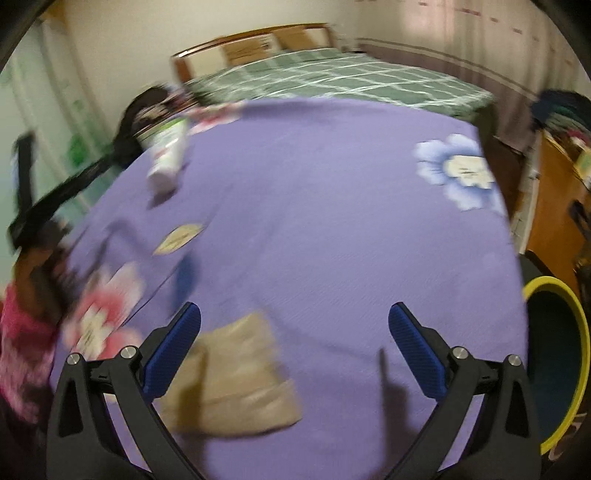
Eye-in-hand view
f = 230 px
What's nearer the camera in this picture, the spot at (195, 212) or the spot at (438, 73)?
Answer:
the spot at (195, 212)
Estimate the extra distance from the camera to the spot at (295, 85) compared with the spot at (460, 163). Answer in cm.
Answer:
around 85.1 cm
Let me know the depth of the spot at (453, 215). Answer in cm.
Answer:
around 16.6 cm
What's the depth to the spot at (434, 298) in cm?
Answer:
around 12.9 cm
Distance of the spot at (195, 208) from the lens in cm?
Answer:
around 22.3 cm
